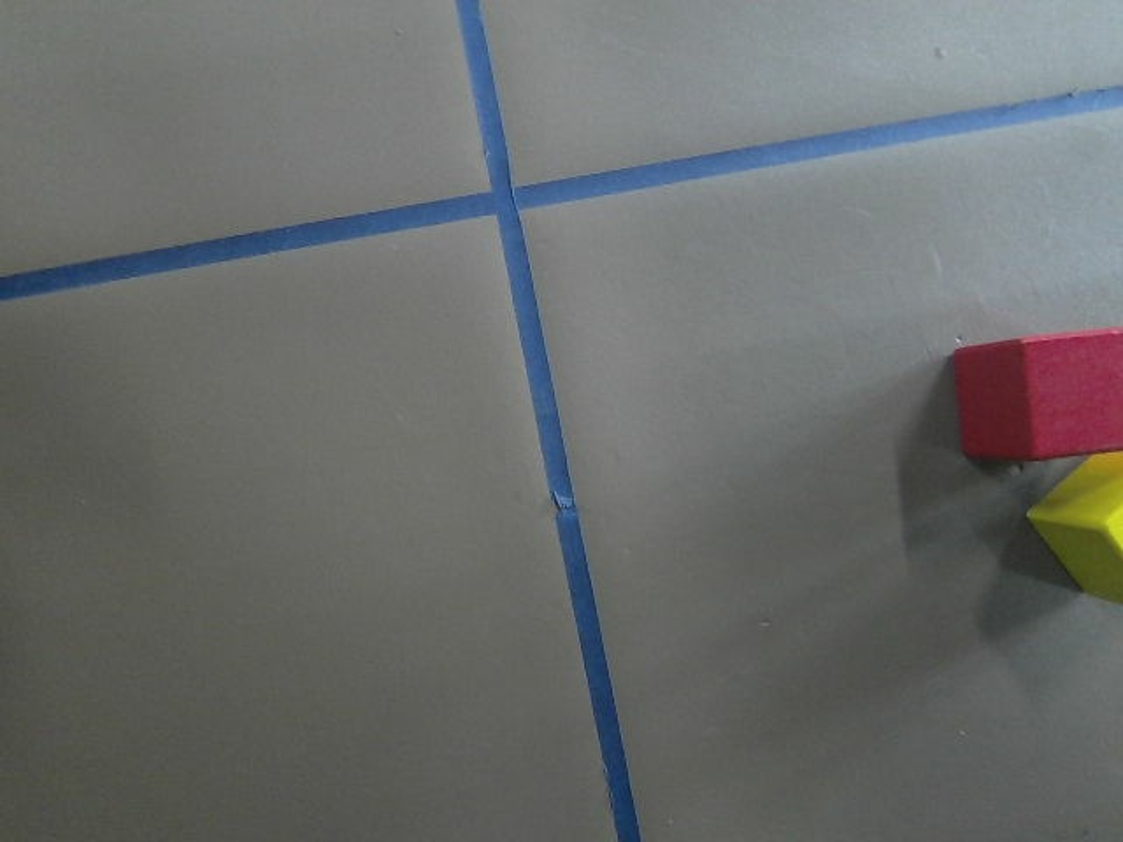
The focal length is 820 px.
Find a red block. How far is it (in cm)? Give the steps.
Pixel: (1039, 395)
Opposite edges: (1036, 335), (1048, 456)
Span in the image = √((1048 - 1036)² + (456 - 335)²) = 122 px
True span ≈ 4.7 cm
Distance from the camera = focal length · true span / span in the image = 820 · 4.7 / 122 = 31.6 cm
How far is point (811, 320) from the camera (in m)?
0.362
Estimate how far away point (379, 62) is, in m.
0.347
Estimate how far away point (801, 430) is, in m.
0.361
